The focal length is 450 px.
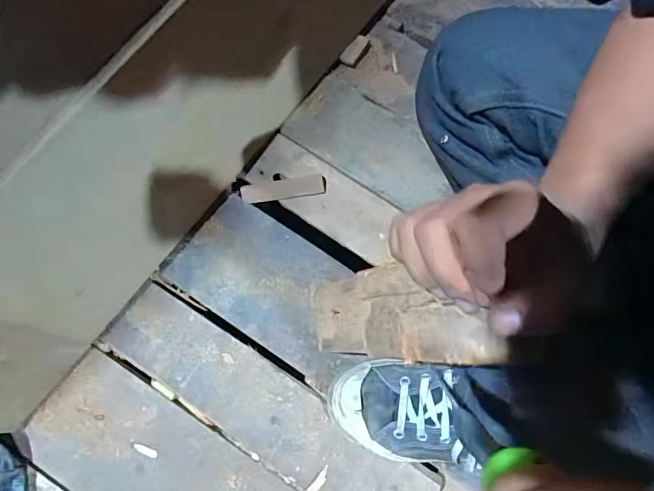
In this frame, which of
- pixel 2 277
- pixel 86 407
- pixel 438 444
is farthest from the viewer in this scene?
pixel 86 407

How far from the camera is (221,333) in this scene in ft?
1.64

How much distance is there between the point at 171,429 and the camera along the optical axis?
0.47 metres

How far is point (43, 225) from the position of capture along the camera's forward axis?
0.36m

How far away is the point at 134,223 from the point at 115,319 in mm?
130

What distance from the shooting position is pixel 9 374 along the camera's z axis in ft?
1.36

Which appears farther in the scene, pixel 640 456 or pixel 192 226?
pixel 192 226

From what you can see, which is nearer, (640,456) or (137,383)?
(640,456)

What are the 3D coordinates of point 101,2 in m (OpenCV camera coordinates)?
(-0.295, -0.319, 0.588)

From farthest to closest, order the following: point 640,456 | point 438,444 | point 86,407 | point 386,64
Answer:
point 386,64, point 86,407, point 438,444, point 640,456

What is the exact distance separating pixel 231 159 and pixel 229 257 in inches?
4.41

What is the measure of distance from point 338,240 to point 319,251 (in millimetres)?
27

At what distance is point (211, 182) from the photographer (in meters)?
0.50

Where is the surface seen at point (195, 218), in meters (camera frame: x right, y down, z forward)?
(-0.150, -0.030, 0.509)

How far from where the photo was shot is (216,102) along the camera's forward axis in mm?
447

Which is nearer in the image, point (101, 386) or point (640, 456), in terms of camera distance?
point (640, 456)

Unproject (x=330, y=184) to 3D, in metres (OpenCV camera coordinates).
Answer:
(0.004, -0.072, 0.535)

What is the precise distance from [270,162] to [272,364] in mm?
235

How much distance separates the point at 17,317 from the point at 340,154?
0.37 metres

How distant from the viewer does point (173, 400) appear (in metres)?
0.48

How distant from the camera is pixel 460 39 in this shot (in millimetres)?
408

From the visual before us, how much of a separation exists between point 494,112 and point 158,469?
1.576ft

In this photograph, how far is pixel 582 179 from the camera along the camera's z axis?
0.937 ft
